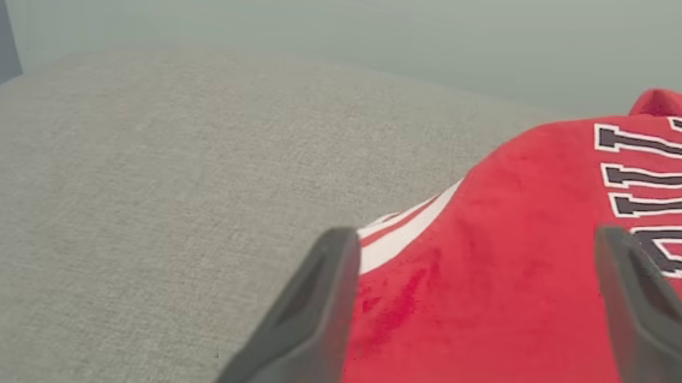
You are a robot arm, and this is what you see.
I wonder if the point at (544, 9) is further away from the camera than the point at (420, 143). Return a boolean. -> True
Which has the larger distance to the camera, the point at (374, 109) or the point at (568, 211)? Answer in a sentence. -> That's the point at (374, 109).
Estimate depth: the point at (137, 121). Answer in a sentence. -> The depth is 14.0 inches.
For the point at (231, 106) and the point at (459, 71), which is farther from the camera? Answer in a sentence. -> The point at (459, 71) is the farther one.
